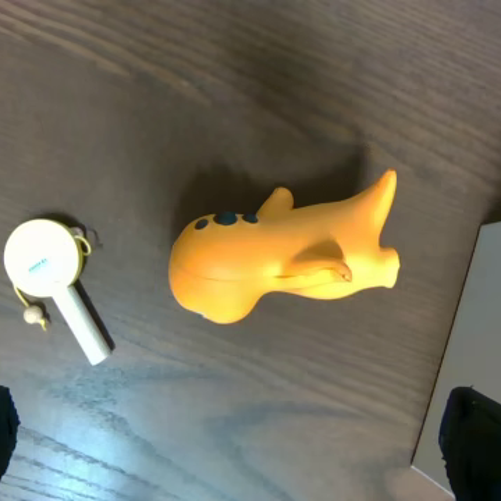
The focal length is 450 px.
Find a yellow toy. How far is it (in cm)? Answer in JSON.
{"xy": [304, 251], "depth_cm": 25.7}
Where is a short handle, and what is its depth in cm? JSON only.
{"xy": [68, 299], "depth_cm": 29.2}
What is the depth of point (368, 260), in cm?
26.5
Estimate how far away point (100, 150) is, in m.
0.315
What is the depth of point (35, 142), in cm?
31.0
